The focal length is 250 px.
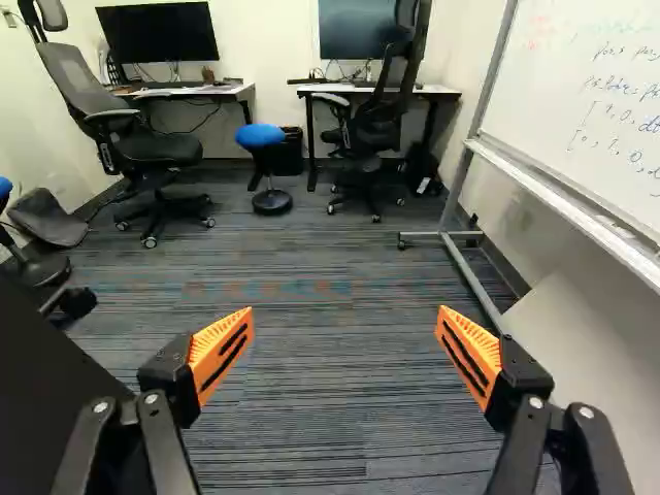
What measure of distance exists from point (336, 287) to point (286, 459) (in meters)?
0.776

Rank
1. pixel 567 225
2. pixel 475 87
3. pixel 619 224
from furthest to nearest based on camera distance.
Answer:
1. pixel 475 87
2. pixel 567 225
3. pixel 619 224

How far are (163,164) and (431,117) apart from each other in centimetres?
221.2

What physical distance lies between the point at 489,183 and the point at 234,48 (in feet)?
7.514

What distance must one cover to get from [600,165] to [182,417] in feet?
3.190

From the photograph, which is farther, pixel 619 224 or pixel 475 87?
pixel 475 87

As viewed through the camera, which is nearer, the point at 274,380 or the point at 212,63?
the point at 274,380

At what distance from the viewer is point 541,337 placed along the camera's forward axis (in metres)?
0.961

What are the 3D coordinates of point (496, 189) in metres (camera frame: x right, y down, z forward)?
(0.964, -0.421, 1.494)

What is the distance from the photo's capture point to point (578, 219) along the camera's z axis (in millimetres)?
654

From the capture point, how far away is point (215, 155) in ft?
8.572

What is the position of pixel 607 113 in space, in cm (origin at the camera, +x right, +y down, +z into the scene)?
(68.8, -36.8, 60.1)

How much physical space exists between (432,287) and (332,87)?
1701 mm

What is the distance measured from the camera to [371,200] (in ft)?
6.465

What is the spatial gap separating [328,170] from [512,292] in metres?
2.033

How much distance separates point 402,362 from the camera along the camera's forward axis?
1040 mm

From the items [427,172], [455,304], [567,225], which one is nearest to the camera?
[567,225]

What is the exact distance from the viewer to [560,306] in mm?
901

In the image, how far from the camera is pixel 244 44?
2032mm

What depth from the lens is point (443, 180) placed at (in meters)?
2.202

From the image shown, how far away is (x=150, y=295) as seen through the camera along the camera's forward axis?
4.278 feet

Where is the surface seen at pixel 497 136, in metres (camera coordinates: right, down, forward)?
(0.677, -0.518, 1.039)

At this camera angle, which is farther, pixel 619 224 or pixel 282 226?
pixel 282 226
